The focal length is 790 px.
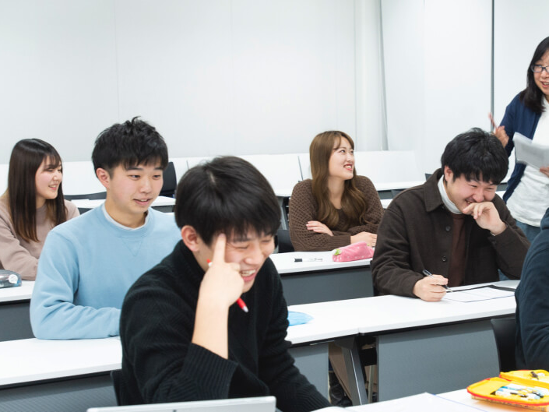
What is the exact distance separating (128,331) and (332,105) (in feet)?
27.8

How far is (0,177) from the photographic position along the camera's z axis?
774cm

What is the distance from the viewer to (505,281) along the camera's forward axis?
2.65 metres

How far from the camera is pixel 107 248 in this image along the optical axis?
2.13 meters

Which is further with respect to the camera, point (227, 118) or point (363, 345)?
point (227, 118)

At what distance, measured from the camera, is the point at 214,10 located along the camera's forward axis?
9.05 m

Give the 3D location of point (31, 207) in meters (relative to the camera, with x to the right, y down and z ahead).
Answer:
(-0.95, 0.01, 3.23)

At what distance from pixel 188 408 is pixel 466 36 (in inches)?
302

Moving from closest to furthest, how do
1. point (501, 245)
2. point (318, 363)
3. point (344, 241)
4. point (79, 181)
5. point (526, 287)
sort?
point (526, 287), point (318, 363), point (501, 245), point (344, 241), point (79, 181)

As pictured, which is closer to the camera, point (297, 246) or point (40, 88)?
point (297, 246)

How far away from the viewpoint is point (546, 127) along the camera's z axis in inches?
117

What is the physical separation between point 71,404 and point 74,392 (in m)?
0.03

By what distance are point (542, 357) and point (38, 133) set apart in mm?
7468

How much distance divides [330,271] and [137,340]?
1.99 metres

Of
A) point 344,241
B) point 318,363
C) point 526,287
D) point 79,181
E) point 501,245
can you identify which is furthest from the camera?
point 79,181

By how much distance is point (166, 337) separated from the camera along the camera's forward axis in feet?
4.16

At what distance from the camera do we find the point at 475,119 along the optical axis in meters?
8.17

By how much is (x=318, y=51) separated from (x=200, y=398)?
8.59 meters

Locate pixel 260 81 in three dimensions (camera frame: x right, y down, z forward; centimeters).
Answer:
(-16, -145, 928)

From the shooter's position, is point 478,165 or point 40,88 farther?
point 40,88

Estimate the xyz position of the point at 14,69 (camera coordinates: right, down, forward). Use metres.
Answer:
(-2.59, -1.37, 8.24)

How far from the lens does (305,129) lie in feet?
31.2

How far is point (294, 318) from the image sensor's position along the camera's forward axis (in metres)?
2.18
